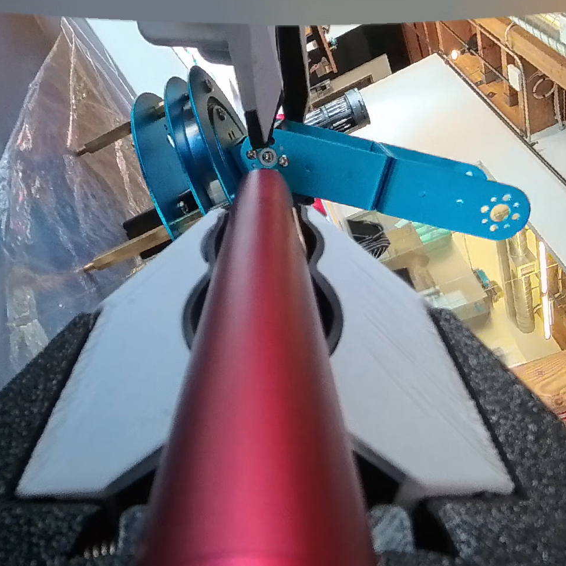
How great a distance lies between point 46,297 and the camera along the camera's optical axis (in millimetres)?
175

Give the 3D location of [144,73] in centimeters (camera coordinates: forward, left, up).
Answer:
(37.8, 11.5, 17.3)

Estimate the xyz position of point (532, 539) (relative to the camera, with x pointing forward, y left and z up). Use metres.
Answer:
(0.060, -0.030, -0.031)

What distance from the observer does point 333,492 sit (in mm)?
53

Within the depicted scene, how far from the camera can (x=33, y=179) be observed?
0.632 ft

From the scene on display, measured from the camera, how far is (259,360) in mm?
67

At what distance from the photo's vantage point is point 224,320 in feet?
0.25

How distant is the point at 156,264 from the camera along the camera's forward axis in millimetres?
107

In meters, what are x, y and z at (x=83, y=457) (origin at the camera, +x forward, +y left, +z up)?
(0.067, 0.028, -0.025)

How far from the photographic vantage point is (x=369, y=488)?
0.227 feet

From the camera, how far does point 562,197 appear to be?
197.35 inches

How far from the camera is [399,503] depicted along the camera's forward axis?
6.5 cm
